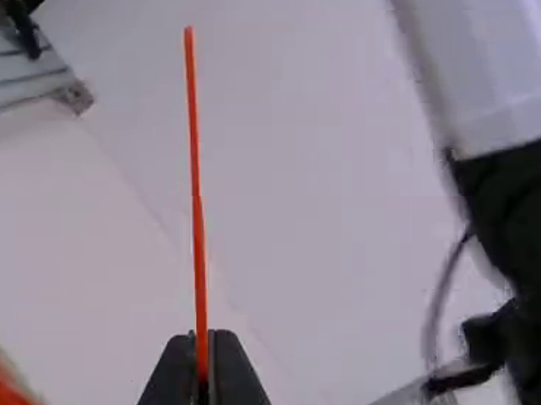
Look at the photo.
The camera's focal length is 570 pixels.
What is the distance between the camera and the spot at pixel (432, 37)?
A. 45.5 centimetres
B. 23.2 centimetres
B
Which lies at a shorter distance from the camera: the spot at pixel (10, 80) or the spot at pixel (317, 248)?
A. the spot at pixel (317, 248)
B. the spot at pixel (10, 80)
B
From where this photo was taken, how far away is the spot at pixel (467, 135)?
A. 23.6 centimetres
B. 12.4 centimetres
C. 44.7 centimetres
A
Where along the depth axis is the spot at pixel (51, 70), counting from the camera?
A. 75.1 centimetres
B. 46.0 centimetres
A
